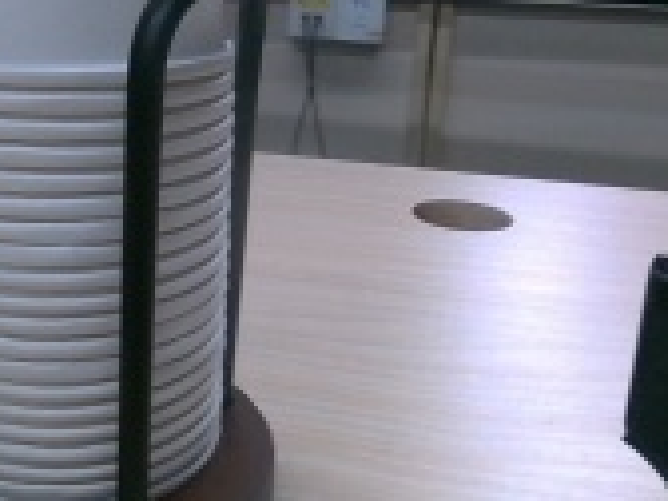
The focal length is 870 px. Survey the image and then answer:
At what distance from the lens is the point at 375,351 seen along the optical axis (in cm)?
29.7

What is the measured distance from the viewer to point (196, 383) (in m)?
0.194

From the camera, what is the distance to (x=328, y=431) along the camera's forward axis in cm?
24.9

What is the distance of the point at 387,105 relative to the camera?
5.360 ft

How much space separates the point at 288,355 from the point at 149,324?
135 mm

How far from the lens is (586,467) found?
0.245 metres

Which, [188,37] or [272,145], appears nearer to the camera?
[188,37]

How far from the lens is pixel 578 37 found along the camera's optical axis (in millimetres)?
1582

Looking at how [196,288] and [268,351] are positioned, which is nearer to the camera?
[196,288]

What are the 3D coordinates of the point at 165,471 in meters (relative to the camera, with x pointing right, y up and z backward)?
(-0.038, -0.050, -0.192)

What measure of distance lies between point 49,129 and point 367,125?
1.520 meters

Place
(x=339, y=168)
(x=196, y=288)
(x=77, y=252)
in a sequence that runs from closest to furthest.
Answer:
(x=77, y=252), (x=196, y=288), (x=339, y=168)

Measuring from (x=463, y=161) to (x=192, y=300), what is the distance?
1530 mm

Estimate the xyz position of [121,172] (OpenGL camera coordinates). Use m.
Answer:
(-0.041, 0.015, -0.161)

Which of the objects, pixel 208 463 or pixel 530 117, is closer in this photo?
pixel 208 463

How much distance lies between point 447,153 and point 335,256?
132.7 cm

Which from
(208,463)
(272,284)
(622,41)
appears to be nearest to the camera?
(208,463)

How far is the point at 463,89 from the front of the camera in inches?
64.29

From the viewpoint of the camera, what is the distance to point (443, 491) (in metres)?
0.228

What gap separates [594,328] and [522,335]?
0.031 m

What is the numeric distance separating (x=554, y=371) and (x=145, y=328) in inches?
6.93

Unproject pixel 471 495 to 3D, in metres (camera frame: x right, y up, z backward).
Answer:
(0.034, -0.062, -0.228)

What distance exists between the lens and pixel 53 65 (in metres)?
0.150
